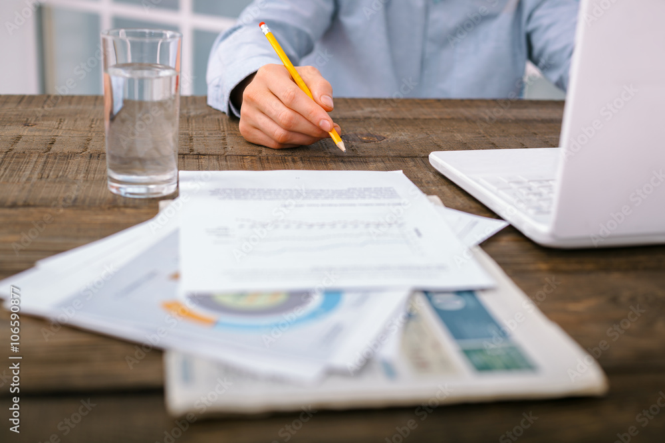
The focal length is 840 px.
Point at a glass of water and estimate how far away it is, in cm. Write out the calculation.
Location: (141, 110)
Opposite edges: (140, 29), (143, 196)
Span in pixels = √((143 - 140)² + (196 - 29)²) = 167 px
True span ≈ 14.0 cm
Distance from the camera = focal length · true span / span in pixels = 840 · 14.0 / 167 = 70.4 cm
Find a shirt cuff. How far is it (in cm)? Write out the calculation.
Location: (231, 82)
Opposite edges: (209, 105), (262, 56)
Span in pixels = √((262 - 209)² + (105 - 56)²) = 72 px
True span ≈ 8.6 cm
Distance from the camera = focal length · true span / span in pixels = 840 · 8.6 / 72 = 100.3 cm
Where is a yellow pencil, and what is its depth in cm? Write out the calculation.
Location: (296, 77)
Opposite edges: (260, 22), (345, 151)
Span in pixels = √((345 - 260)² + (151 - 22)²) = 154 px
True span ≈ 16.6 cm
Distance from the camera = focal length · true span / span in pixels = 840 · 16.6 / 154 = 90.5 cm
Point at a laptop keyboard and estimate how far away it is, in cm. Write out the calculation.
Location: (524, 191)
Opposite edges: (476, 177), (553, 200)
Span in pixels = √((553 - 476)² + (200 - 177)²) = 80 px
True span ≈ 6.9 cm
Distance from the camera = focal length · true span / span in pixels = 840 · 6.9 / 80 = 72.5 cm
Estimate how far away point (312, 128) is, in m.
0.859
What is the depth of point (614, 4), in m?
0.589
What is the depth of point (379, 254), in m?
0.608
